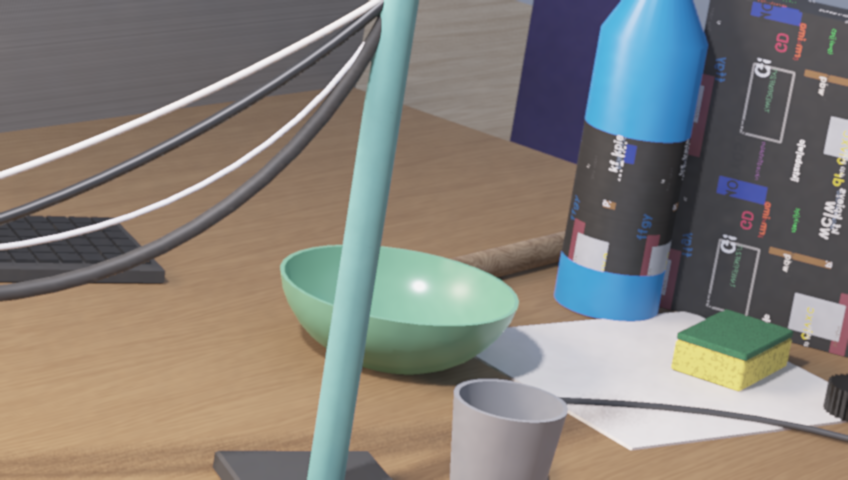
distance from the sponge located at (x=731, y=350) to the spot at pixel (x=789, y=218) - 0.2 meters
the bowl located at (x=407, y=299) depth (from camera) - 2.1 meters
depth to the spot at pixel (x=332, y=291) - 2.1 meters
